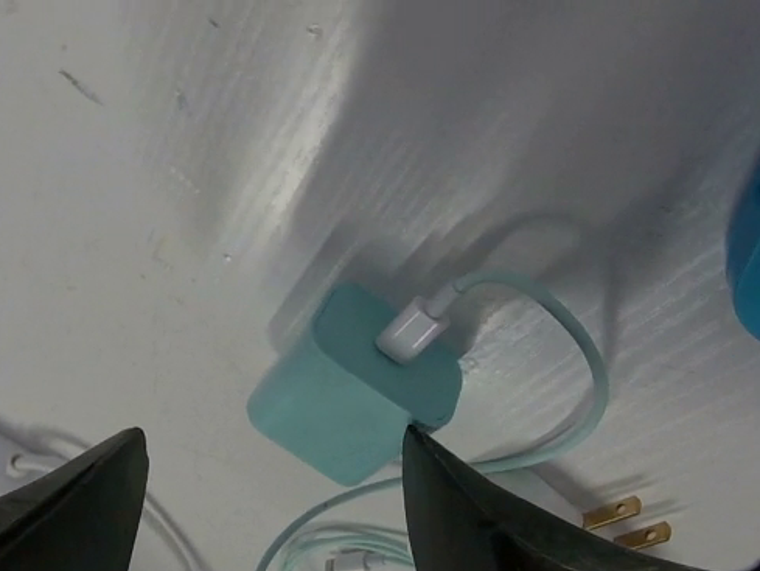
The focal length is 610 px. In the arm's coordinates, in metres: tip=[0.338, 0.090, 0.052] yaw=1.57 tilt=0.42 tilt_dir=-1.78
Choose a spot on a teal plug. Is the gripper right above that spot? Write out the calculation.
Teal plug: pixel (334, 403)
Where the gripper would land: (292, 411)
Gap right in the picture ≈ 0.011 m
Gap up in the picture ≈ 0.007 m
Picture right, in the arm's axes = (cos(yaw), sin(yaw)) = (cos(1.57), sin(1.57)) = (0.001, 1.000)
Picture up, in the arm's axes = (-sin(yaw), cos(yaw)) = (-1.000, 0.001)
Move = gap right * picture right + gap up * picture up = 0.011 * (0.001, 1.000) + 0.007 * (-1.000, 0.001) = (-0.007, 0.011) m
Target = tip + move = (0.338, 0.090) + (-0.007, 0.011) = (0.331, 0.101) m
Distance to move = sqrt((-0.007)^2 + 0.011^2) = 0.013 m
Lined up (within 0.02 m)? 0.013 < 0.02, so yes
